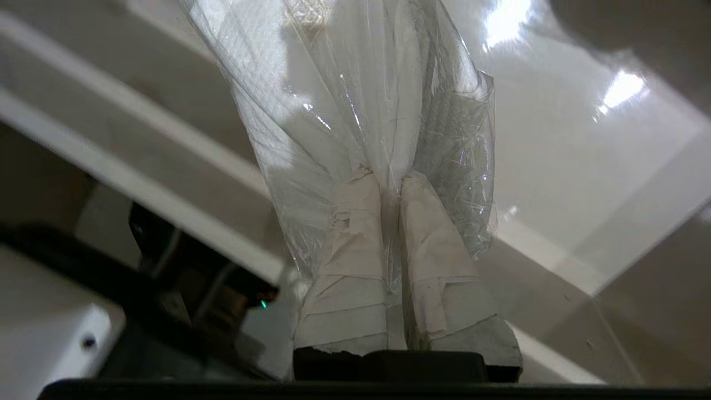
[request] How far is the surface at (576,296) to the surface at (670,26) in mm?
[reply] about 256 millimeters
[request] What's the camera's distance to the surface at (507,104) in mm?
[reply] about 325 millimeters
[request] depth check: the surface at (670,26) vs the surface at (576,296), which is farther
[reply] the surface at (576,296)
[request] Out of the surface at (65,347) and the surface at (506,178), which one is the farther away?
[reply] the surface at (506,178)
